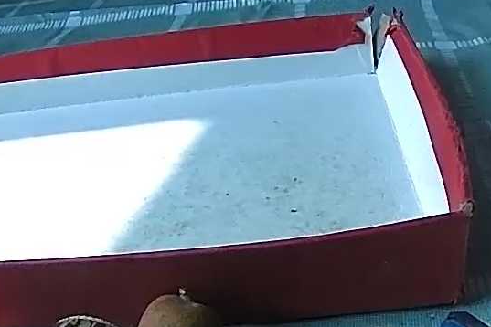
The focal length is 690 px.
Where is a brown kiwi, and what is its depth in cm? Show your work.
Pixel: (179, 324)
Edges: (139, 321), (221, 318)
Apparent size = sqrt((221 - 139)^2 + (321 - 318)^2) = 82 px
Real size ≈ 2.3 cm
Depth = focal length * real size / apparent size = 690 * 2.3 / 82 = 19.4 cm
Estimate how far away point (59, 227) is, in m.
0.28
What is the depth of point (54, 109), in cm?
37.6
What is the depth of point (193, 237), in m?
0.26
